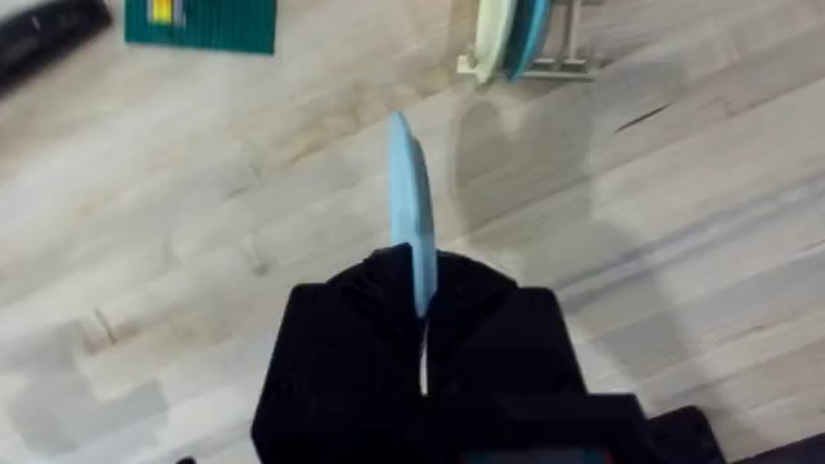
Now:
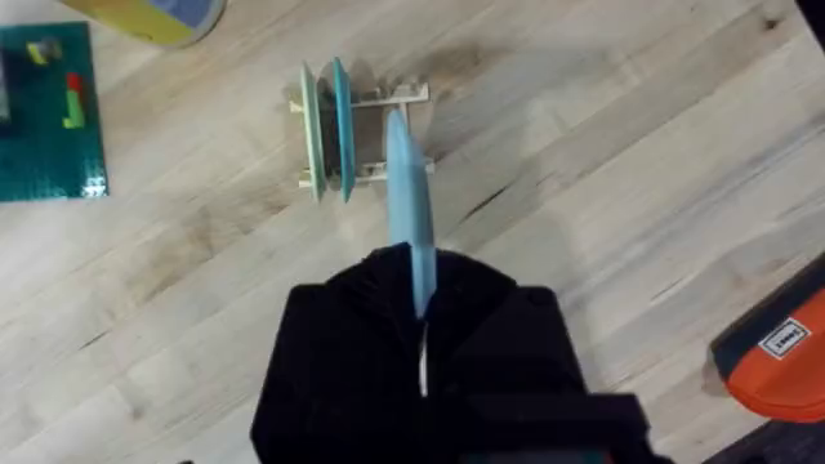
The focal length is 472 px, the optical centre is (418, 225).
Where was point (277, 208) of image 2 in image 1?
[428, 92]
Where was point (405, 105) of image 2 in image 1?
[580, 3]
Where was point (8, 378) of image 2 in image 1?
[157, 214]
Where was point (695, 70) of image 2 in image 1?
out of view
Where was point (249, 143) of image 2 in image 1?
[414, 23]
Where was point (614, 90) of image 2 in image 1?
[810, 17]
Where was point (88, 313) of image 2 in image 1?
[235, 166]
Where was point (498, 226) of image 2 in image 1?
[650, 145]
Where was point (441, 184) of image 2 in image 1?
[599, 93]
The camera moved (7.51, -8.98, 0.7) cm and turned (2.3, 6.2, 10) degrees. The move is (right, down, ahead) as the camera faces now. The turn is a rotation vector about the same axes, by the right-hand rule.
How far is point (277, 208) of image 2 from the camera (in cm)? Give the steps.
Match in image 1: (428, 92)
Lens distortion: small
Corrected for the turn = (428, 92) rotated by (-2.3, -6.2, -10) degrees = (356, 116)
Disparity in y = 116 - 208 = -92 px
Pixels from centre = 116 - 225 = -109 px
Depth = (focal length * move down - pixels from centre * move ahead) / disparity = (472 * (-8.98) - (-109) * 0.7) / (-92) = (-4238.56 - (-76.3)) / (-92) = -4162.26 / (-92) = 45.2 cm
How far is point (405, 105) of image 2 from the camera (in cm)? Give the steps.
Match in image 1: (580, 3)
Lens distortion: small
Corrected for the turn = (580, 3) rotated by (-2.3, -6.2, -10) degrees = (486, 12)
Disparity in y = 12 - 105 = -93 px
Pixels from centre = 12 - 225 = -213 px
Depth = (focal length * move down - pixels from centre * move ahead) / disparity = (472 * (-8.98) - (-213) * 0.7) / (-93) = (-4238.56 - (-149.1)) / (-93) = -4089.46 / (-93) = 44.0 cm
